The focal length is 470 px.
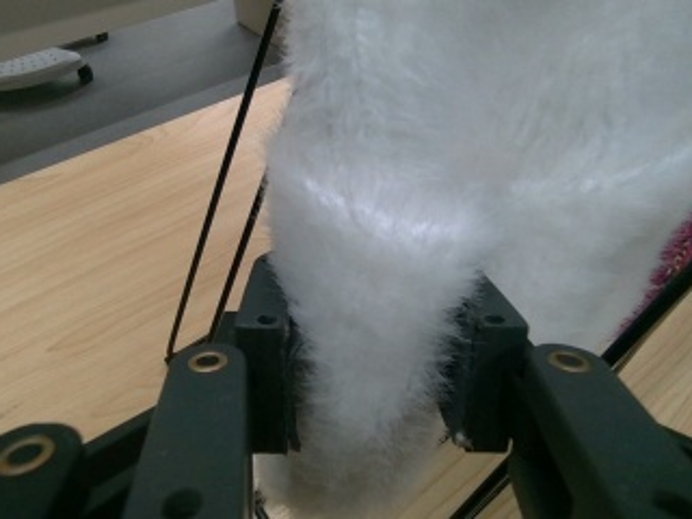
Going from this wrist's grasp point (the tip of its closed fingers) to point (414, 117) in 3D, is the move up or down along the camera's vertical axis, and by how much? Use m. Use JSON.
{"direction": "up", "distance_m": 0.031}

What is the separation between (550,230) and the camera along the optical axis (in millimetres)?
100

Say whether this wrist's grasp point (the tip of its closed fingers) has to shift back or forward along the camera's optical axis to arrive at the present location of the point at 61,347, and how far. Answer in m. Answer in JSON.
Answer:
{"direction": "forward", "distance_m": 0.152}

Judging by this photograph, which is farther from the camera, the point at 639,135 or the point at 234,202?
the point at 234,202

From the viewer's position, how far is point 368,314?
3.25 inches

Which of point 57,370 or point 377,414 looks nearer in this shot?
point 377,414

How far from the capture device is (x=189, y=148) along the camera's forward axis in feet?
1.31

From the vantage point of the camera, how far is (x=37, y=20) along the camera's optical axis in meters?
1.06

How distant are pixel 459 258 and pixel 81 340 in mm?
262

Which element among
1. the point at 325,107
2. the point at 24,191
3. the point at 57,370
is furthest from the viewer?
the point at 24,191

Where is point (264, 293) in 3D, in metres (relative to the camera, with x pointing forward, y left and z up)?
(0.088, 0.016, -0.006)

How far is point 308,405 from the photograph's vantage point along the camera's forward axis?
0.298 feet

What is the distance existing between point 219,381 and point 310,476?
0.159ft

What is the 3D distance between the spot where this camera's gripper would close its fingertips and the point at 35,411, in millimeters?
223

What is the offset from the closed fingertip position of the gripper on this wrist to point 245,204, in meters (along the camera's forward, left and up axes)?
(0.239, 0.078, 0.049)

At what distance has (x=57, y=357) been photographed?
261 millimetres

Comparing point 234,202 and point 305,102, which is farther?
point 234,202

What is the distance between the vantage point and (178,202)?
1.156 ft

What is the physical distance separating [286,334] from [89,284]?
0.881ft

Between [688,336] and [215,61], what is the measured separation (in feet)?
5.76

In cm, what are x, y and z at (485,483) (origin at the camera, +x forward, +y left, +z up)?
(22.9, -6.6, -10.7)

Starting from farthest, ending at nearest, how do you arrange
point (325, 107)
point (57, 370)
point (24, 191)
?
1. point (24, 191)
2. point (57, 370)
3. point (325, 107)

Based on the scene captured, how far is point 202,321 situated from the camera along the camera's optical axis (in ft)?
0.93

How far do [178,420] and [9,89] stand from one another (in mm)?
1836

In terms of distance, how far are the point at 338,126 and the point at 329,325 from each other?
0.04 meters

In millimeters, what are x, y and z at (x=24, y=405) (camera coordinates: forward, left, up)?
(241, 175, -80)

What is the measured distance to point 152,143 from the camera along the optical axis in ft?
1.31
